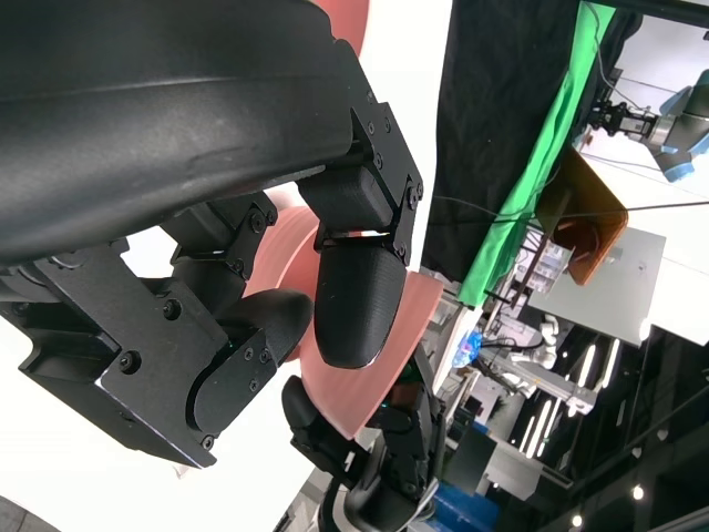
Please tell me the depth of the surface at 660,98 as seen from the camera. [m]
Depth: 1.813 meters.
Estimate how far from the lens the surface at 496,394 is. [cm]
Estimated at 412.2 centimeters.
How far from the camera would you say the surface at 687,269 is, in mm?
Approximately 2386 millimeters.
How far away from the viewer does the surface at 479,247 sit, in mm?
1089 millimeters or so.
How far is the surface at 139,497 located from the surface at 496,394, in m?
The distance is about 4.198 meters.
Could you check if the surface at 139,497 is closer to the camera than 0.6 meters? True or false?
true
